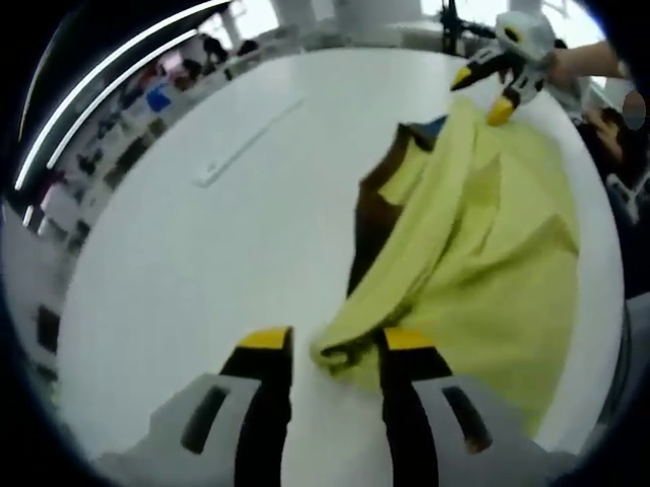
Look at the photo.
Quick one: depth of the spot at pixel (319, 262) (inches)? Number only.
6.6

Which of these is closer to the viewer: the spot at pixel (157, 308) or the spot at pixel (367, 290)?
spot at pixel (367, 290)

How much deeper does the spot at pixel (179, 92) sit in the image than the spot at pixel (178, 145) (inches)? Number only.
31.4

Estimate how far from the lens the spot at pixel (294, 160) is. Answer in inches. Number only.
9.5

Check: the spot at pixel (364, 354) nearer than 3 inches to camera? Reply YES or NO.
NO

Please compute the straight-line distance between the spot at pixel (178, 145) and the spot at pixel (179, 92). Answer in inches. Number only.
64.2

